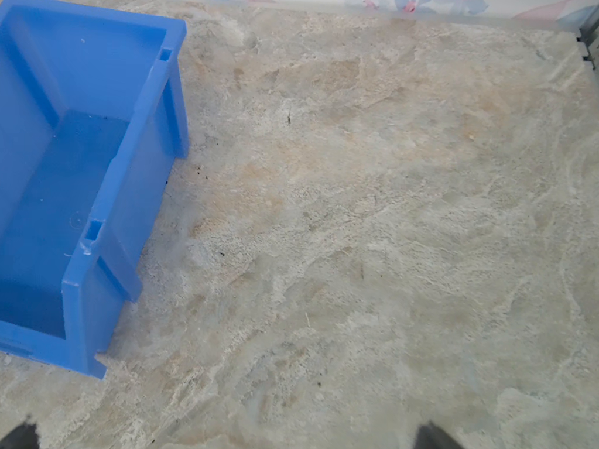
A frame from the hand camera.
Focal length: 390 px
depth at the surface at 564,366: 33.4 cm
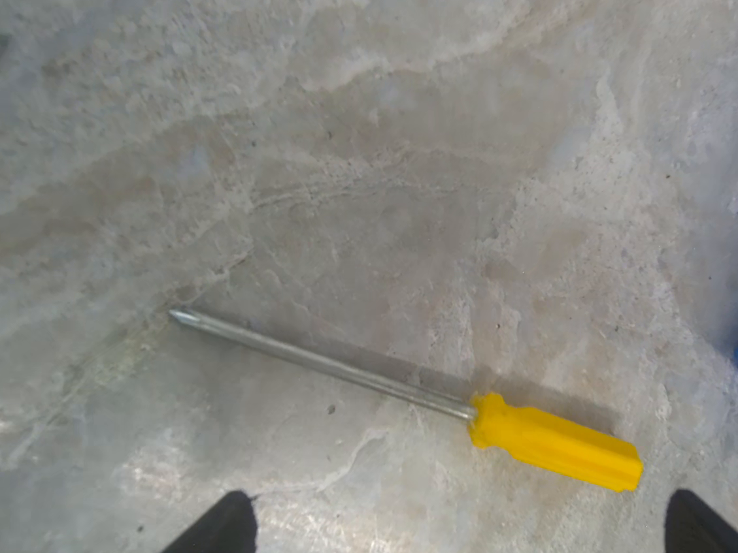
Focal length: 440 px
depth at the surface at 589,472: 14.6 cm
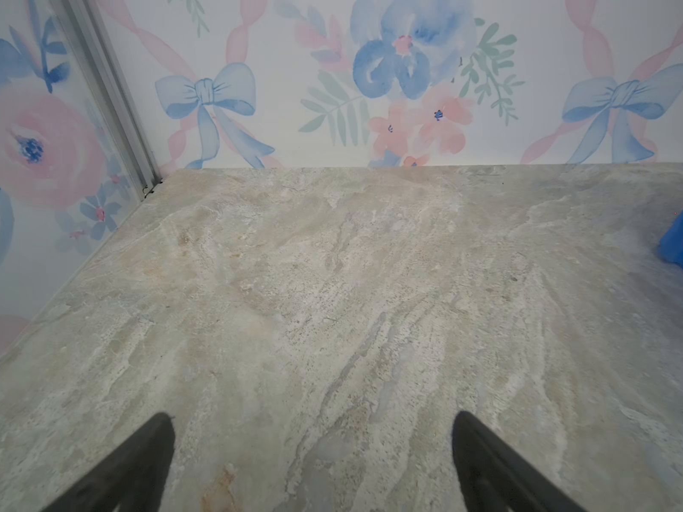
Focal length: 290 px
depth at the surface at 122,19: 33.9 cm
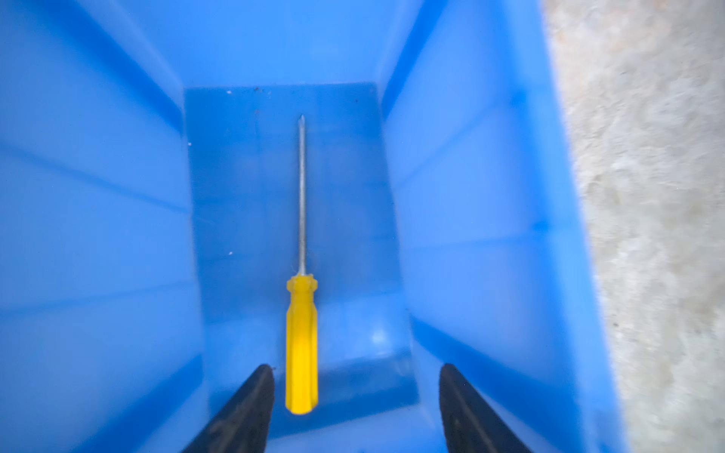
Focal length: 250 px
depth at the surface at 411,339: 16.5 cm
